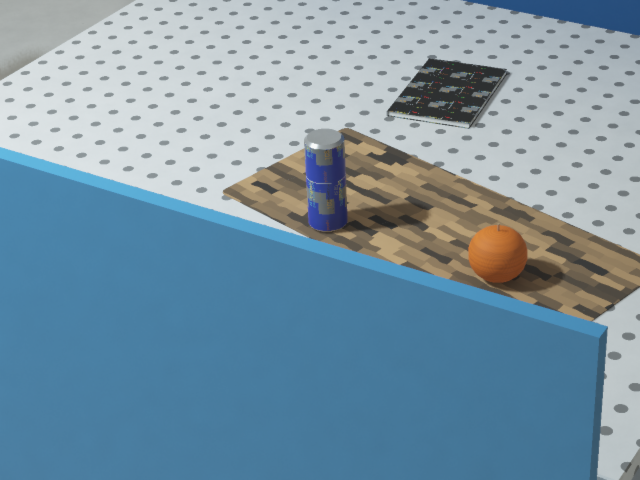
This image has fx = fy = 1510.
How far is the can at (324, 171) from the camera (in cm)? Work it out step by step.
Real size ≈ 14.0 cm
Edge pixels: (323, 129), (327, 232)
Apparent size = sqrt((327 - 323)^2 + (232 - 129)^2) = 103 px
Distance from the camera = focal length * real size / apparent size = 1510 * 14.0 / 103 = 205.2 cm
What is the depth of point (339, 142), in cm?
195.7
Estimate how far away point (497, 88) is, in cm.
236.0
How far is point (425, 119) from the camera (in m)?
2.276
